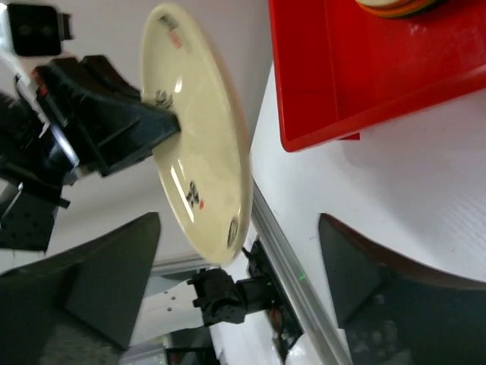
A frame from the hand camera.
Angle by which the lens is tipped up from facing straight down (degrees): 69°
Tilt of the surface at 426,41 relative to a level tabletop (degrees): 1°
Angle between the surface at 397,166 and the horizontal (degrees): 0°
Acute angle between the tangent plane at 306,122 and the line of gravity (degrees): 4°
